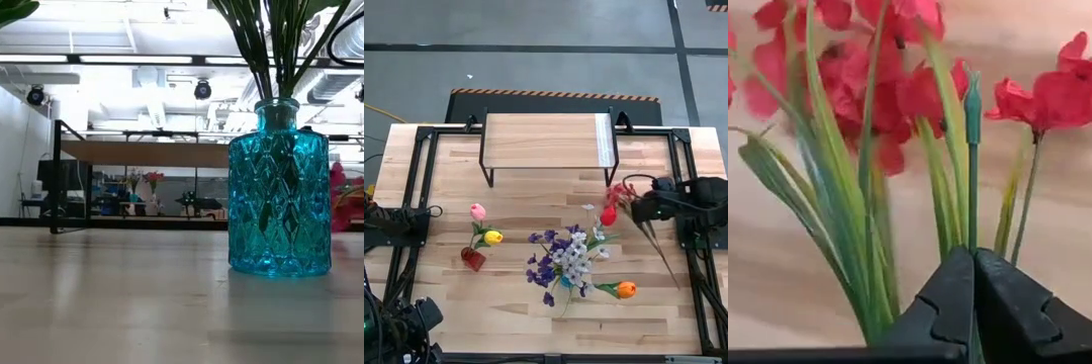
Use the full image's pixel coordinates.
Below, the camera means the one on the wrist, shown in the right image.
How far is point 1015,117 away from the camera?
177 mm

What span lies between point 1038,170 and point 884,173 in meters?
0.073

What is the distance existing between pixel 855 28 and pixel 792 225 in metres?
0.106

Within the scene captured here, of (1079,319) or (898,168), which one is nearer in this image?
(1079,319)

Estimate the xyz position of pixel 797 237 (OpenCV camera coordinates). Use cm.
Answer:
(-6.0, 3.0, 21.6)

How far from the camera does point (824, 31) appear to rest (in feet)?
0.656

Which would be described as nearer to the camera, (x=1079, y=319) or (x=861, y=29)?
(x=1079, y=319)

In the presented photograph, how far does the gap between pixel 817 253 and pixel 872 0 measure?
0.129m

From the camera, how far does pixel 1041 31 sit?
0.175m

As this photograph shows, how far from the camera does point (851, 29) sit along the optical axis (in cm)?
19.5

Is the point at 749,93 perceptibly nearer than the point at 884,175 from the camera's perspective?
No

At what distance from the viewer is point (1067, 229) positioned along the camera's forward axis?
6.86 inches

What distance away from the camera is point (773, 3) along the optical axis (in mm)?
213

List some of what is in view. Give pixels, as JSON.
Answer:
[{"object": "red blooms", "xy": [860, 83]}]

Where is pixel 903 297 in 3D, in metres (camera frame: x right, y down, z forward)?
(-0.003, 0.058, 0.199)

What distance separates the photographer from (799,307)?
217 millimetres

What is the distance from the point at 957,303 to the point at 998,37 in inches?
5.69

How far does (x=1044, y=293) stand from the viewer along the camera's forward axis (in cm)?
7.4
